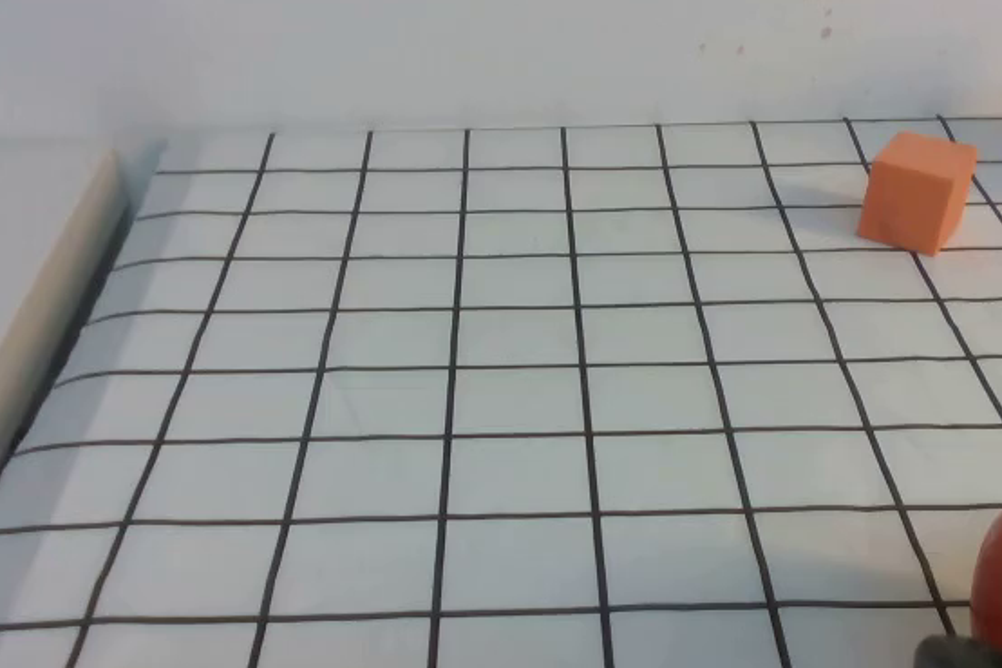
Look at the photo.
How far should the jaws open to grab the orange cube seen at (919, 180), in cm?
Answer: Around 4.2 centimetres, I'd say.
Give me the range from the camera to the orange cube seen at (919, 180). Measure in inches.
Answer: Roughly 19.0 inches.
